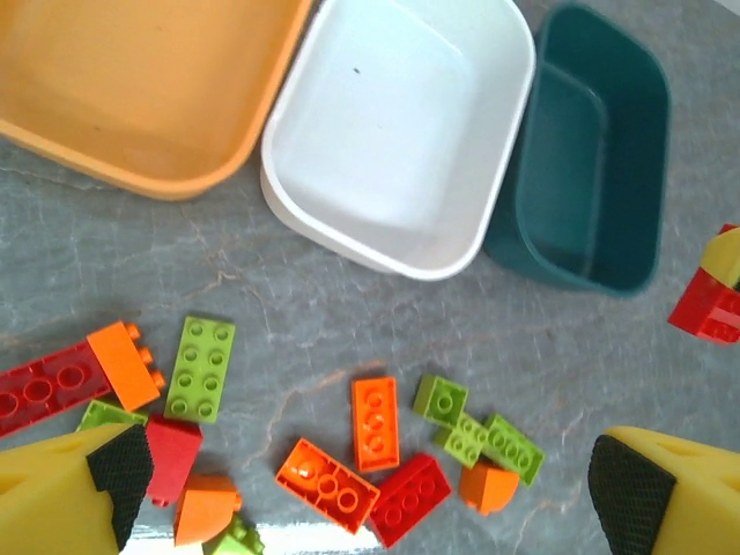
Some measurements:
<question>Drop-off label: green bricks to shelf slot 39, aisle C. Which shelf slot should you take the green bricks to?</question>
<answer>The green bricks should go to shelf slot 39.</answer>
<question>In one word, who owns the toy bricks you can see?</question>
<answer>Unknown</answer>
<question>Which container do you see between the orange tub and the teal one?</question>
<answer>The white tub is between them.</answer>
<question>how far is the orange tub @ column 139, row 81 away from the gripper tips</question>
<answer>approx. 30.0cm</answer>
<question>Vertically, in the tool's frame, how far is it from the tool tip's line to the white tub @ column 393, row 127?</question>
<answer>up: 2.1cm</answer>
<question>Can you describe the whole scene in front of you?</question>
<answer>I see a grey, marbled surface with three empty tubs along the top: one orange, one white and one teal. Red, orange and green toy bricks are scattered below them, with a few more red and yellow ones at the right edge. The yellow fingers of my gripper, with dark pads, show at the bottom corners.</answer>
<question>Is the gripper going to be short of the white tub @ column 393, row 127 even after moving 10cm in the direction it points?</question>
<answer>yes</answer>
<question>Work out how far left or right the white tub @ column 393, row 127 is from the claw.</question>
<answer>right: 1.8cm</answer>
